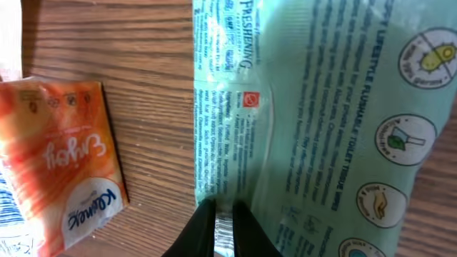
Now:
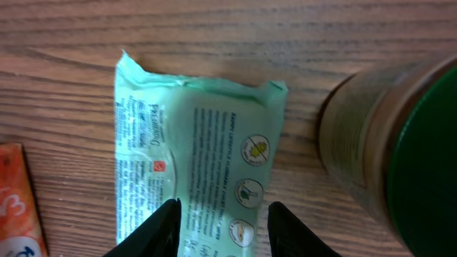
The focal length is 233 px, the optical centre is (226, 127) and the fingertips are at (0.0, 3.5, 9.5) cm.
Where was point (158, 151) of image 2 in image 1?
[250, 77]
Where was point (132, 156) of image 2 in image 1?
[215, 84]
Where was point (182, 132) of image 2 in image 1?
[289, 42]
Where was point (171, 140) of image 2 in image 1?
[270, 58]
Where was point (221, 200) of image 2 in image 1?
[347, 152]
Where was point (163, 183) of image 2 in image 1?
[255, 124]
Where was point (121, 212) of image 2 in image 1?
[200, 159]
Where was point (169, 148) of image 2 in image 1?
[267, 73]
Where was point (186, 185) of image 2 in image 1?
[288, 128]
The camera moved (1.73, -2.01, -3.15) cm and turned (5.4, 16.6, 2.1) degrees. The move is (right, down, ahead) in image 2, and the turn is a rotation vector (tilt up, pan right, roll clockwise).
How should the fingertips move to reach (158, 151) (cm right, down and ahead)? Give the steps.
Same point in image 1: (250, 77)
Lens distortion: small
With the camera's turn undone = (250, 77) rotated by (-5.4, -16.6, -2.1) degrees = (181, 100)
Parallax in y = 100 - 151 = -51 px
Pixels from centre = 100 - 127 = -27 px
Depth = (focal length × move down - pixels from centre × move ahead) / parallax = (233 × (-2.01) - (-27) × (-3.15)) / (-51) = (-468.33 - 85.05) / (-51) = -553.38 / (-51) = 10.9 cm
Right of the camera = (x - centre x) × depth / focal length = (158 - 226) × 10.9 / 233 = -3.2 cm
Down from the camera = (y - centre y) × depth / focal length = (151 - 127) × 10.9 / 233 = 1.1 cm
Offset = (right, down, depth) - fingertips = (-3.2, 1.1, 10.9) - (0.0, 3.5, 9.5) = (-3.2, -2.4, 1.4) cm
Between the fingers? no
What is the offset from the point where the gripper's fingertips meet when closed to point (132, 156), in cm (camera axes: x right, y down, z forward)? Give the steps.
Same point in image 1: (215, 84)
Lens distortion: small
With the camera's turn undone = (215, 84) rotated by (-5.4, -16.6, -2.1) degrees = (144, 106)
Parallax in y = 106 - 156 = -50 px
Pixels from centre = 106 - 127 = -21 px
Depth = (focal length × move down - pixels from centre × move ahead) / parallax = (233 × (-2.01) - (-21) × (-3.15)) / (-50) = (-468.33 - 66.15) / (-50) = -534.48 / (-50) = 10.7 cm
Right of the camera = (x - centre x) × depth / focal length = (132 - 226) × 10.7 / 233 = -4.3 cm
Down from the camera = (y - centre y) × depth / focal length = (156 - 127) × 10.7 / 233 = 1.3 cm
Offset = (right, down, depth) - fingertips = (-4.3, 1.3, 10.7) - (0.0, 3.5, 9.5) = (-4.3, -2.2, 1.2) cm
Between the fingers? no
